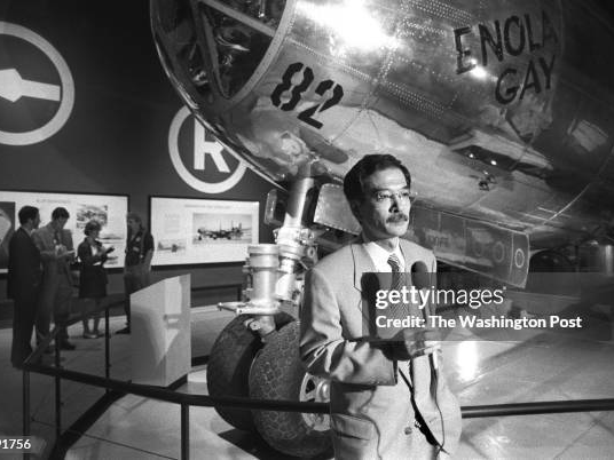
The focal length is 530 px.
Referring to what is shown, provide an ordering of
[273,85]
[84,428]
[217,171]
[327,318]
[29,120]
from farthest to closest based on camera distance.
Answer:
[217,171]
[29,120]
[84,428]
[273,85]
[327,318]

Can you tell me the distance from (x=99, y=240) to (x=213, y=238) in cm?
183

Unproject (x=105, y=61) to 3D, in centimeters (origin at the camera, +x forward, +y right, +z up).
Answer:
(662, -252, 212)

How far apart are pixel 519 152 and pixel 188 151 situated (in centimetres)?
553

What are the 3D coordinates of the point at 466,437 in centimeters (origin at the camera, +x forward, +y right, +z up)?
(307, 92, -119)

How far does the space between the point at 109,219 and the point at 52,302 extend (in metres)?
1.59

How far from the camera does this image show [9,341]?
543 centimetres

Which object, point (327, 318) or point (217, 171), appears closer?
point (327, 318)

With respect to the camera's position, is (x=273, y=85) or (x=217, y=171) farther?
(x=217, y=171)

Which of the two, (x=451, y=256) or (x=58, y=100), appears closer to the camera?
(x=451, y=256)

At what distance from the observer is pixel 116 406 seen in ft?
12.2

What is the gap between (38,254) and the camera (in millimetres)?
4637

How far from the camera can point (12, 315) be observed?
19.3 feet

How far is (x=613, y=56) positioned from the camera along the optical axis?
3.16 m

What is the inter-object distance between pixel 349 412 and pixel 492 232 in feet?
6.21

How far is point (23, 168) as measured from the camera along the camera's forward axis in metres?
5.89

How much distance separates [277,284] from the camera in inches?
113

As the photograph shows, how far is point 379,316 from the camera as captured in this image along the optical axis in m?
1.17

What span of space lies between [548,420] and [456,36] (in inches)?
95.1

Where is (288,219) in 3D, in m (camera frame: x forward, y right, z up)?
(2.83, -0.10, 0.06)

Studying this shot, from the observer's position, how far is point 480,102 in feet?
8.27

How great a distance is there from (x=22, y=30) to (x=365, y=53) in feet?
16.7

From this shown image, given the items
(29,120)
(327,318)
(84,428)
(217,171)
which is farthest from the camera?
(217,171)
